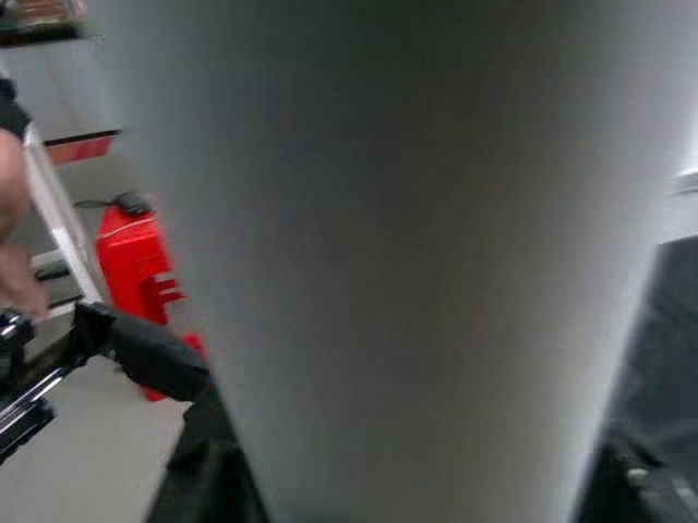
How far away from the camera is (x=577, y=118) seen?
36 millimetres

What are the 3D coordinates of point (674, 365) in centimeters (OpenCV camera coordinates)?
(18.7, 6.6, 26.0)

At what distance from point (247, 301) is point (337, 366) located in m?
0.011

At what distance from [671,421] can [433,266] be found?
0.262 meters

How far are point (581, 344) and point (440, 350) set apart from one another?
1.6 cm

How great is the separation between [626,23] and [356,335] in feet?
0.111

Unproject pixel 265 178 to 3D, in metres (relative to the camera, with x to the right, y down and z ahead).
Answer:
(-0.007, -0.006, 0.037)

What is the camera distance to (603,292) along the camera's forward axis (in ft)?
0.150

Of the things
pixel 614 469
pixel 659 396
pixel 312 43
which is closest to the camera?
pixel 312 43

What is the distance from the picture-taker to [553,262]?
0.041m

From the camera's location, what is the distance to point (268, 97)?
3.5 centimetres

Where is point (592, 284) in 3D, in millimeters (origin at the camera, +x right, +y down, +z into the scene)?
(24, 3, 44)

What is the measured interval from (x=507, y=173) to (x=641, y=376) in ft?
0.912

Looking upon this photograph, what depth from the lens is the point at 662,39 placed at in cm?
3.5

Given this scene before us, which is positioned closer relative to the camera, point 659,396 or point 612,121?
point 612,121

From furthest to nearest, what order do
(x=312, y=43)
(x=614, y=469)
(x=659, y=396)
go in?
1. (x=659, y=396)
2. (x=614, y=469)
3. (x=312, y=43)

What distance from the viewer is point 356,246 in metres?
0.039

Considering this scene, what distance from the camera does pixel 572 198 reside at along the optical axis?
3.9 cm

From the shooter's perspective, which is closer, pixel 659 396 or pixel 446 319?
pixel 446 319

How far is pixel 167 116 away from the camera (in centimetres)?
3.8

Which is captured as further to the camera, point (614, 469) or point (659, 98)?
point (614, 469)

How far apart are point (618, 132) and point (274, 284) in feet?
0.108

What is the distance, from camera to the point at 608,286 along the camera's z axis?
0.046 meters
